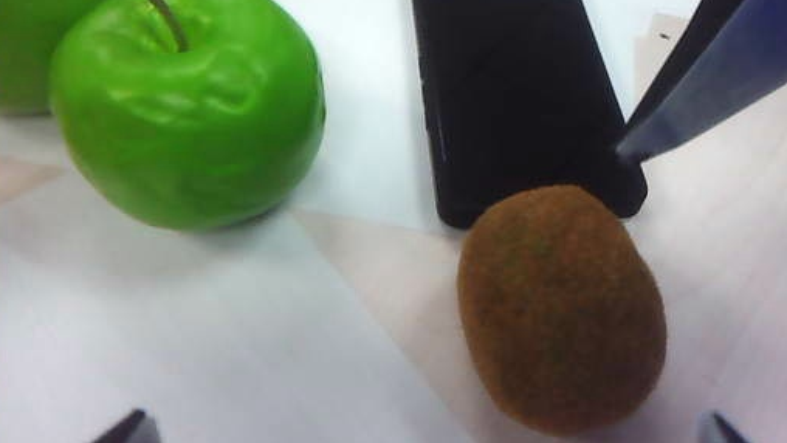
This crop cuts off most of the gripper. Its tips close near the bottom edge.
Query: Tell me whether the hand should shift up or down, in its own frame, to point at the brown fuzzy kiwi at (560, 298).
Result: Down
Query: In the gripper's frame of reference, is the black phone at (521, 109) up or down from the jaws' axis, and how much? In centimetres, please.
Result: Down 4.6cm
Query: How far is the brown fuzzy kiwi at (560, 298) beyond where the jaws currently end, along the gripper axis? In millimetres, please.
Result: 76mm
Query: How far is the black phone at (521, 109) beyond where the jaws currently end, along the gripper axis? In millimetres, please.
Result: 188mm
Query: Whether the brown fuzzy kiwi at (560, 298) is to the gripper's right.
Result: Yep
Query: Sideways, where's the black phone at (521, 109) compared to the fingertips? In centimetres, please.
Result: Right 1.9cm
